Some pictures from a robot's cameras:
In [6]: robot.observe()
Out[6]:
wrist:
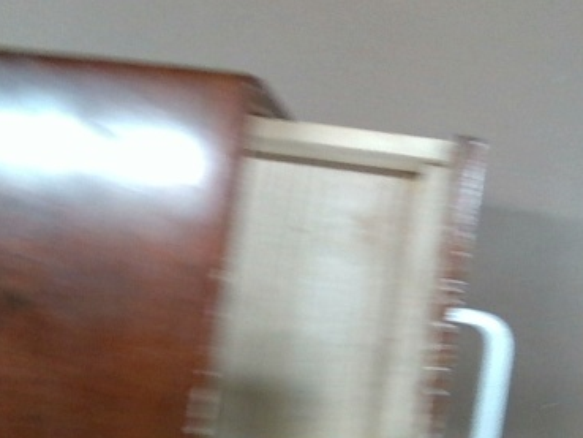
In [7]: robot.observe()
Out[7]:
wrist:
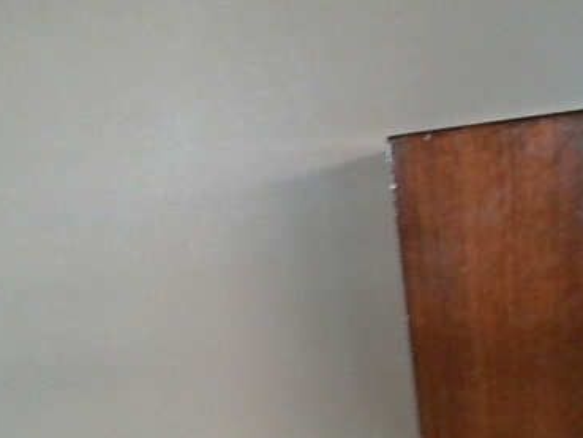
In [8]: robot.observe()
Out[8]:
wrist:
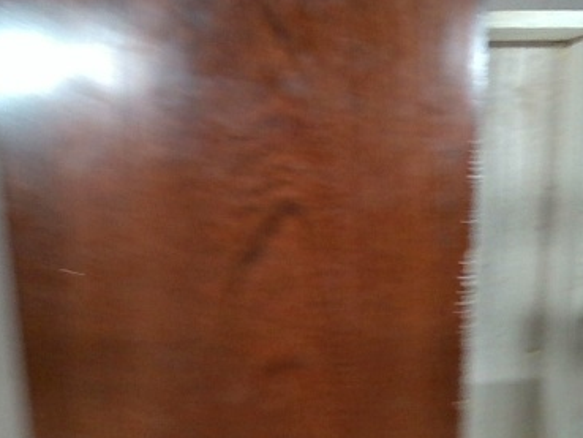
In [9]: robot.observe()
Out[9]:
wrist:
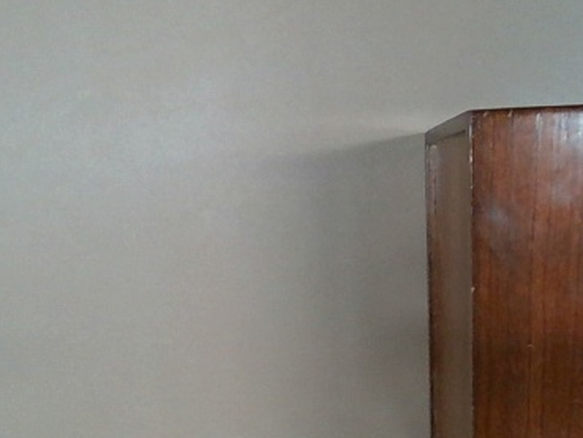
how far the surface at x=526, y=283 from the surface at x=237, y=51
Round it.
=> 14in
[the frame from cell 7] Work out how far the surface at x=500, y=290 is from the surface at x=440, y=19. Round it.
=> 12in
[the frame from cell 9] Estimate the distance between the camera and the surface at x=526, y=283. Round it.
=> 15in
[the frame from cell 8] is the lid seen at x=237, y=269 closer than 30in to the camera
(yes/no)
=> yes
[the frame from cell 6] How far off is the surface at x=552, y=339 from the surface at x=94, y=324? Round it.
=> 13in
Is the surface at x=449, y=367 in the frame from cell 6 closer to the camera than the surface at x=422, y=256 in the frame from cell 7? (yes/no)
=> no
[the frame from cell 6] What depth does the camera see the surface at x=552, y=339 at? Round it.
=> 17in
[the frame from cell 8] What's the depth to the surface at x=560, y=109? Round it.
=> 17in
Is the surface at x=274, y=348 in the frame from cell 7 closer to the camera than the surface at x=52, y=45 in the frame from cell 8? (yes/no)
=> no
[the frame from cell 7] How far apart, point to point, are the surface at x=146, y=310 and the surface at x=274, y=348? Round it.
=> 6in
